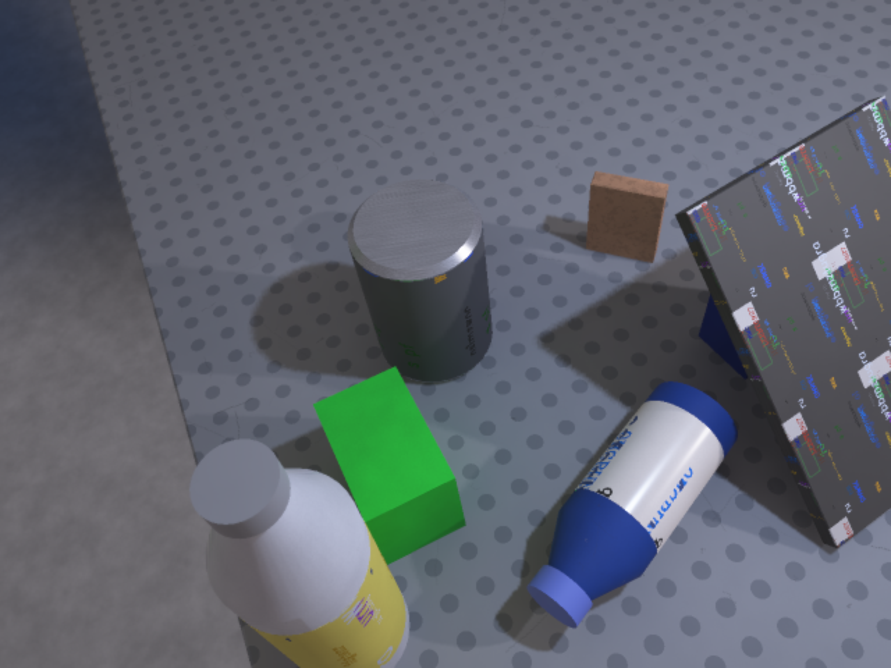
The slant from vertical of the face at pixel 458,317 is 0°.
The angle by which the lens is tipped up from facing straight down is 35°.
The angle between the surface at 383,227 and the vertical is 90°.
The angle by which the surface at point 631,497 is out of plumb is 83°.
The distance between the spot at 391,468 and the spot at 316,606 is 11 centimeters.
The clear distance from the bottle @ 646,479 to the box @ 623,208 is 12 centimeters.
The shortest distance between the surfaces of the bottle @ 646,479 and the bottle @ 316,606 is 6 centimeters.
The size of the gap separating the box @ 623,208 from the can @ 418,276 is 9 centimeters.
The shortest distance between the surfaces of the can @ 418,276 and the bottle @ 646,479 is 10 centimeters.
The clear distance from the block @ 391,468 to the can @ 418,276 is 3 centimeters.
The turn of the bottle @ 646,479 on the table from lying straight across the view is 49°.
